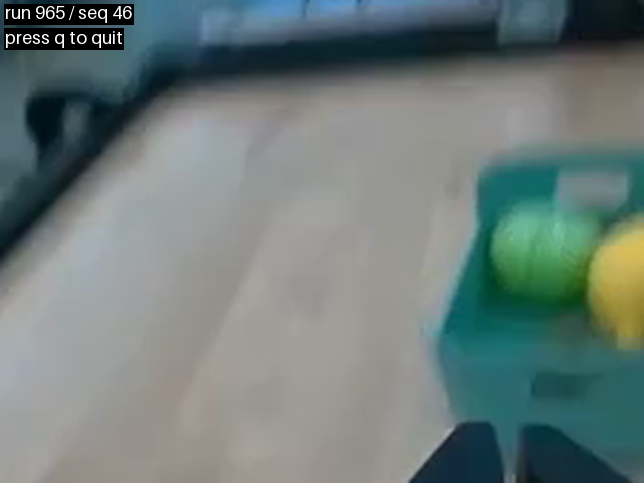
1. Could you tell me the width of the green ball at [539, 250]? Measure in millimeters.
46 mm
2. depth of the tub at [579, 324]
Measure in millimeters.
411 mm
